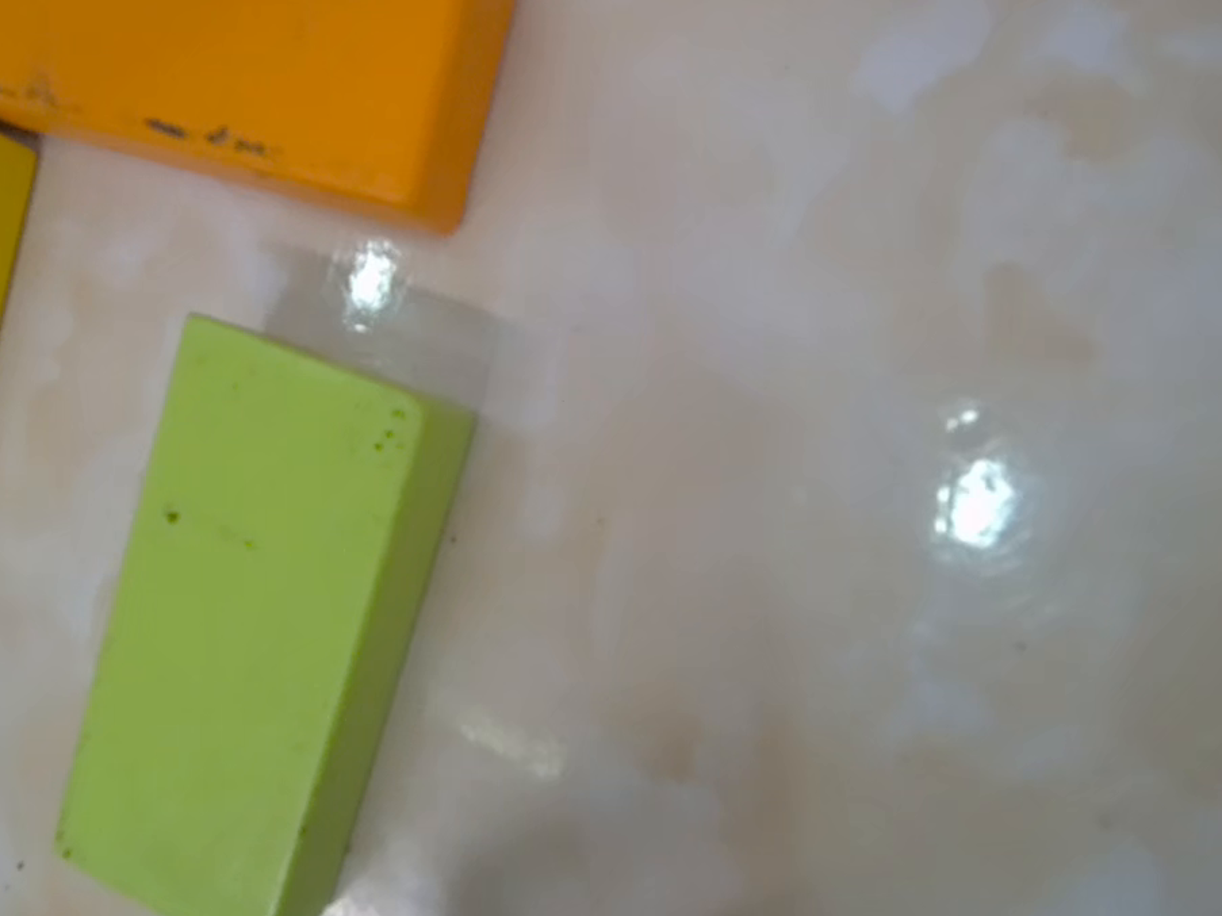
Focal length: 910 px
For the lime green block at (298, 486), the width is 3.2 centimeters.
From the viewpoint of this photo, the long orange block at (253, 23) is 9.3 centimeters away.
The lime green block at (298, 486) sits 9.3 centimeters from the camera.
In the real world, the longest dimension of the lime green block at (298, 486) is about 5.9 centimeters.
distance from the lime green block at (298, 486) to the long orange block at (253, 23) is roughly 4.4 centimeters
